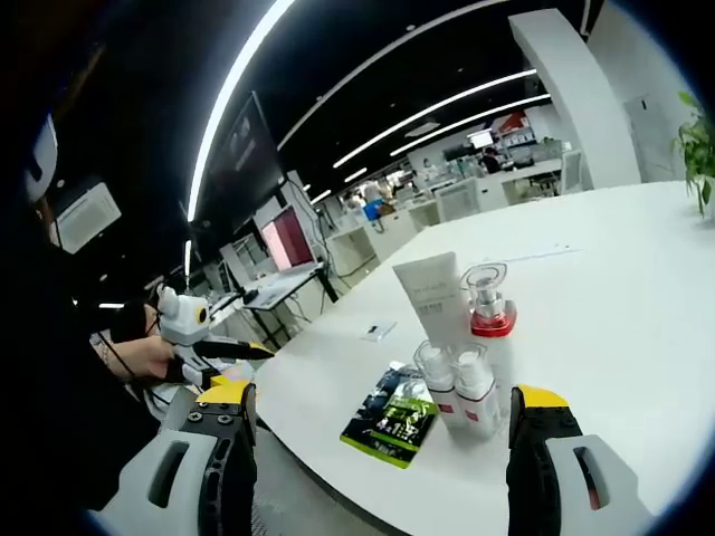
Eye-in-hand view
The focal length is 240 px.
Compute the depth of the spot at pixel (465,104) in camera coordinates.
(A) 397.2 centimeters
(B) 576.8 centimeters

(A)

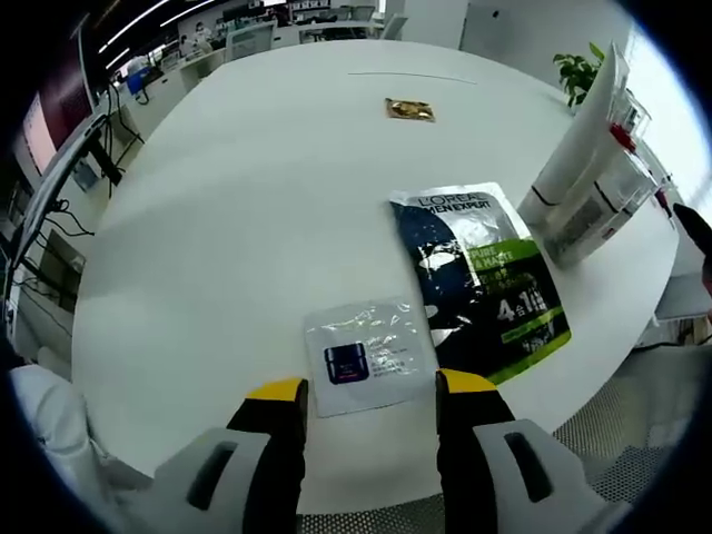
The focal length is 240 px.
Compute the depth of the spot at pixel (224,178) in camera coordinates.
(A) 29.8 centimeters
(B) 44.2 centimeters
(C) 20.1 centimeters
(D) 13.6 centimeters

(C)

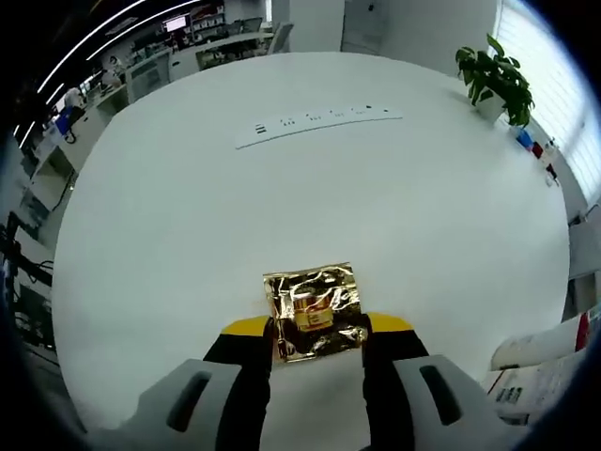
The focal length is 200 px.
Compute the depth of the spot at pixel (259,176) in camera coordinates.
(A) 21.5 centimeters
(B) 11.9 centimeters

(A)

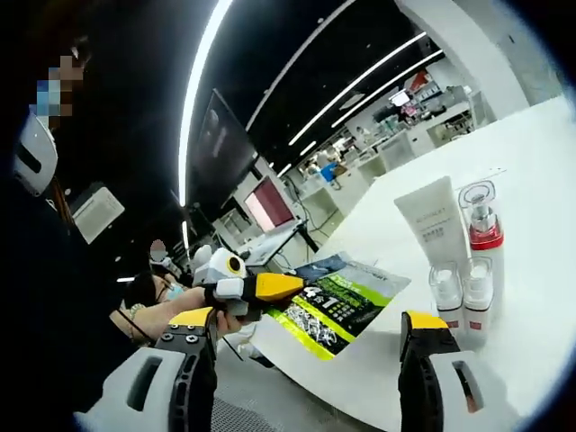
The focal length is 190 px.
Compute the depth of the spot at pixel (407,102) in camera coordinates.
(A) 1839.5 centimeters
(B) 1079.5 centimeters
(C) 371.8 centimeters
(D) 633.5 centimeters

(C)

